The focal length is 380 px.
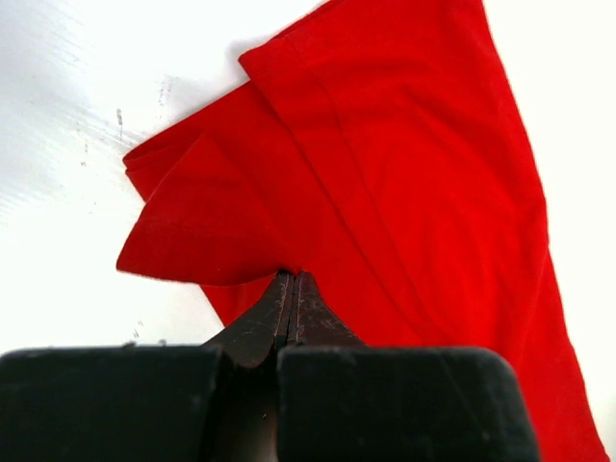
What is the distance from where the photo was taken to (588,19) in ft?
0.774

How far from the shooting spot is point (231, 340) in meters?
0.080

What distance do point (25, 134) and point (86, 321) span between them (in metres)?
0.106

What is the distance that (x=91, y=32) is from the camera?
17.3cm

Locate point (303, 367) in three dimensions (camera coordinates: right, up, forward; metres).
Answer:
(-0.001, -0.012, 0.033)

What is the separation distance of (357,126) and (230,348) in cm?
17.5

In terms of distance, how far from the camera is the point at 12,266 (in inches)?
7.77

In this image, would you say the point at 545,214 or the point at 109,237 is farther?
the point at 545,214

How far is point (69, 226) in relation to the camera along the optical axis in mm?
198

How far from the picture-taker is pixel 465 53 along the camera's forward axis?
0.219 m

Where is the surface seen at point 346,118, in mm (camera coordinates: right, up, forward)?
(20, 68, 216)

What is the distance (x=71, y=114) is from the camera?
7.16 inches

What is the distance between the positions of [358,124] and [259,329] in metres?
0.163

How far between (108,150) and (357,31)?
145 mm

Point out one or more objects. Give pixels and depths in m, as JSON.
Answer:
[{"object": "t-shirt", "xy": [404, 164], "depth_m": 0.234}]

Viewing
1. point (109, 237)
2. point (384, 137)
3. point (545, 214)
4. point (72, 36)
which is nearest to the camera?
point (72, 36)

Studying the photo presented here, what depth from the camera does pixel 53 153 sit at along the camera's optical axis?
0.608ft

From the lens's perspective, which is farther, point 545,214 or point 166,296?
point 545,214
